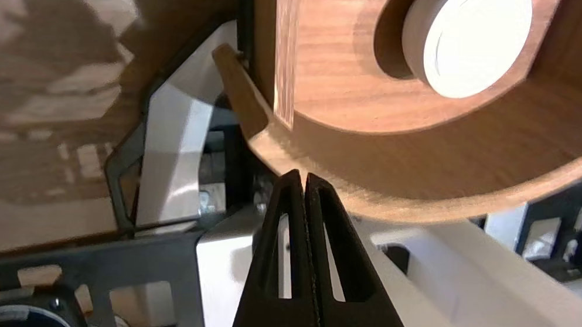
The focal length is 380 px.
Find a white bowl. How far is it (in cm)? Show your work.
Location: (468, 22)
Edges: (402, 39), (526, 39)
Span in the image = 526 - 402 = 124 px
True span ≈ 8.2 cm
Distance from the camera = focal length × true span / span in the image = 380 × 8.2 / 124 = 25.1 cm
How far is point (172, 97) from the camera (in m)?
0.54
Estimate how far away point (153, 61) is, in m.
0.75
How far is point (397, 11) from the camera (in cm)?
28.9
